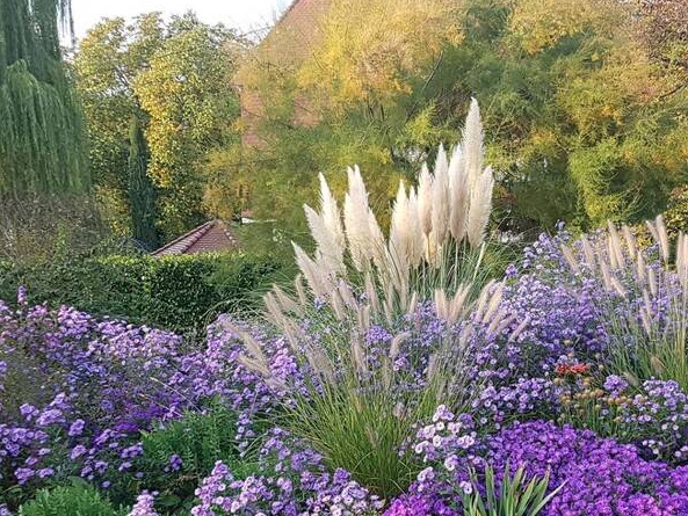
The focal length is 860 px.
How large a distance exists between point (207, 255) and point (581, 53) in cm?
580

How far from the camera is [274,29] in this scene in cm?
1213

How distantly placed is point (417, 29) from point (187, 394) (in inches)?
257

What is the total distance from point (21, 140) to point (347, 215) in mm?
9560

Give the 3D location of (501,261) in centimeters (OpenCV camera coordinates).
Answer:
(139, 3, 749)

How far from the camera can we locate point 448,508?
3456 millimetres

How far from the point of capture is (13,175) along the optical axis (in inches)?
549

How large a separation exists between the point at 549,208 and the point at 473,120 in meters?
4.39

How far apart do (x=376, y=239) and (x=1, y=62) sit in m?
10.3

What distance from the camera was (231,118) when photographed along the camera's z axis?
42.4ft

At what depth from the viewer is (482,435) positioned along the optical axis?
13.2ft

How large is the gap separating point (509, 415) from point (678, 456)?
35.3 inches

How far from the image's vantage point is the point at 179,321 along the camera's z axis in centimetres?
1126

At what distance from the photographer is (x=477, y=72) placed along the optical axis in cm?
1066

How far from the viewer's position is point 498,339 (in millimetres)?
4634

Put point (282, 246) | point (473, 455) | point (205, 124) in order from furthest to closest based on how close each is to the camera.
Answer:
point (205, 124), point (282, 246), point (473, 455)

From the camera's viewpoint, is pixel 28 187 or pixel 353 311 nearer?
pixel 353 311

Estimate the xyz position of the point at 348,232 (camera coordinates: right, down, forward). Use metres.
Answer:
(0.04, -0.17, 5.78)

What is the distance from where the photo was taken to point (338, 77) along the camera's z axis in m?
10.8

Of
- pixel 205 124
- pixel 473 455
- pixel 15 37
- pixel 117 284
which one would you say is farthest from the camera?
pixel 205 124

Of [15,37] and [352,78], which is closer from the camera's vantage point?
[352,78]

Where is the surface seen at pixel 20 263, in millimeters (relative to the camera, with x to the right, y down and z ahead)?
(-2585, 49, 7461)

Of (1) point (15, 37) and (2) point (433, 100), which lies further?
(1) point (15, 37)
